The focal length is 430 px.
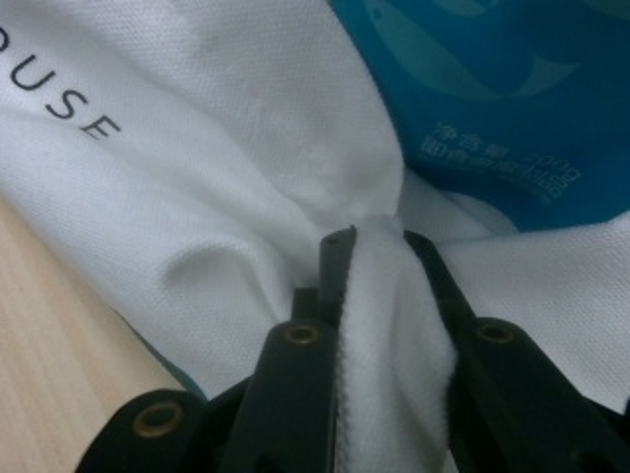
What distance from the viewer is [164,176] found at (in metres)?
0.12

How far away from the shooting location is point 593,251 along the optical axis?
127mm

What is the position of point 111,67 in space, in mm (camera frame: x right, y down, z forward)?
(-55, -45, 116)

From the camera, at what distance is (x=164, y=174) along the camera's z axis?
12.3 centimetres

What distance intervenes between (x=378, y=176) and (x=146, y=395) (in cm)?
7.7

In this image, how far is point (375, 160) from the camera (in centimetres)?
11.2

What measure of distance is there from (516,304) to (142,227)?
0.360ft

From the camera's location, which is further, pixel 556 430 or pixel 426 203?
pixel 426 203

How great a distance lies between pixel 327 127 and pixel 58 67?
7.8 centimetres

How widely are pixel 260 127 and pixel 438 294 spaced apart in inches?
2.42

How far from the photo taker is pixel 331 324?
0.254 feet

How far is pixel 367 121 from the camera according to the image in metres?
0.11

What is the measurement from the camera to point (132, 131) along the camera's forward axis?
0.404 ft

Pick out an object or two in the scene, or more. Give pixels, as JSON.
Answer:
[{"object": "snack bag", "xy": [544, 97]}]

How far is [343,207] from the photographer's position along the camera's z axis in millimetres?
119

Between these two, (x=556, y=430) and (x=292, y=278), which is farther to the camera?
(x=292, y=278)

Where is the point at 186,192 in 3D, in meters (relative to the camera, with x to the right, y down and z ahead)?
(-0.036, -0.012, 0.122)

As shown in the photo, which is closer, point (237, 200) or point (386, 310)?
point (386, 310)
